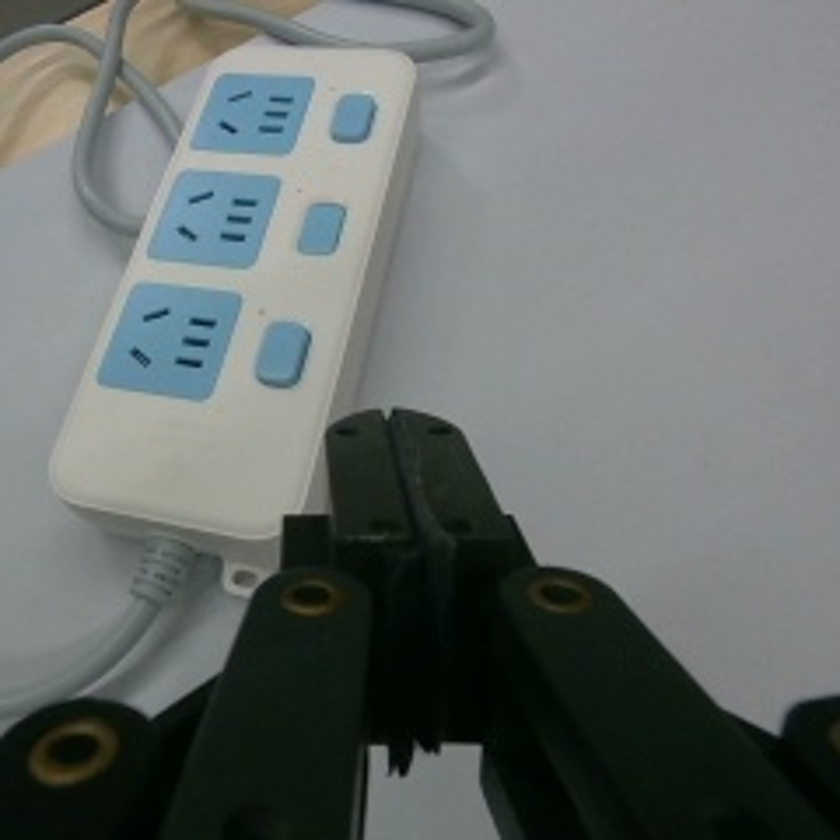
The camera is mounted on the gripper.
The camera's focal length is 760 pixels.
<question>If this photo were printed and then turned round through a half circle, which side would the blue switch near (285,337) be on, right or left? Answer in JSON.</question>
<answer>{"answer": "right"}</answer>
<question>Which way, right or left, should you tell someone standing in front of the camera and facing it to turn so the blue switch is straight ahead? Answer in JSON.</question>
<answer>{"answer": "right"}</answer>
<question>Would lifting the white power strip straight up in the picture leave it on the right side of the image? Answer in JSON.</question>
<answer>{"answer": "no"}</answer>
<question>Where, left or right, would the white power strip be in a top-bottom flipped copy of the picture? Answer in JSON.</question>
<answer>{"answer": "left"}</answer>
